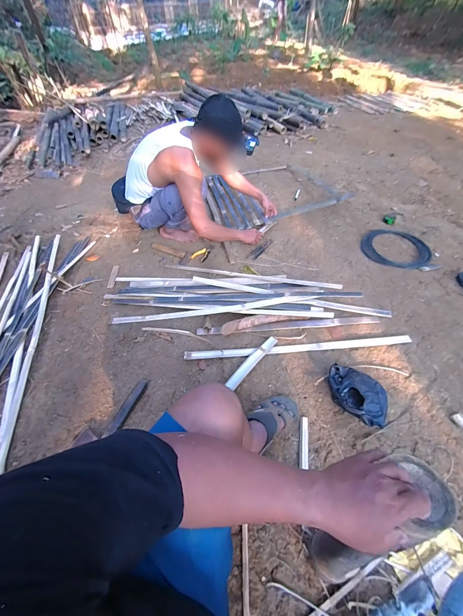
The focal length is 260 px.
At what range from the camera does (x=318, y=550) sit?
1.915 feet

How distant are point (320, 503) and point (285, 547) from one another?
50.9cm

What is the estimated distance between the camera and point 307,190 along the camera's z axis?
195.6 cm

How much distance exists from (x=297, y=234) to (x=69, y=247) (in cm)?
137.4

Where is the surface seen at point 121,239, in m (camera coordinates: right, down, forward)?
(-0.675, -0.425, 1.604)

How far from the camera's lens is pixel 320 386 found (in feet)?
3.061

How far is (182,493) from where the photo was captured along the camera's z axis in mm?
285

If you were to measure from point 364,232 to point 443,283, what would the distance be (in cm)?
49.5

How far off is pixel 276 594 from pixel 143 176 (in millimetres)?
1544

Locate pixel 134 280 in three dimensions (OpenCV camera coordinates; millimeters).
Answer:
(-493, -140, 1323)

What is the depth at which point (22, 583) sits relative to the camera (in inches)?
4.79

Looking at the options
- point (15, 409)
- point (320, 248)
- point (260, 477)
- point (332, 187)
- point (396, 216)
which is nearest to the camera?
point (260, 477)

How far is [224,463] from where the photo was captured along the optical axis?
31.2 centimetres

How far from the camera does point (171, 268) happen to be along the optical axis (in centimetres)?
140.3

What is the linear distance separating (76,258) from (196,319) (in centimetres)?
85.0

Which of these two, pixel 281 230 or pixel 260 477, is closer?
pixel 260 477

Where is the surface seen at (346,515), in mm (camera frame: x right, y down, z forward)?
(134, 241, 305)

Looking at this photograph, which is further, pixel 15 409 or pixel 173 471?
pixel 15 409

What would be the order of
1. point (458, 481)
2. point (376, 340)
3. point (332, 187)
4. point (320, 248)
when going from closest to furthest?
point (458, 481), point (376, 340), point (320, 248), point (332, 187)

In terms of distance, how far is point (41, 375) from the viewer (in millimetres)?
982

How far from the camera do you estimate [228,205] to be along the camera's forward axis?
178.1 centimetres

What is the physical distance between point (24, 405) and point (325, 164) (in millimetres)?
2742

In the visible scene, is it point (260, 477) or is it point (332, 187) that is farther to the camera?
point (332, 187)
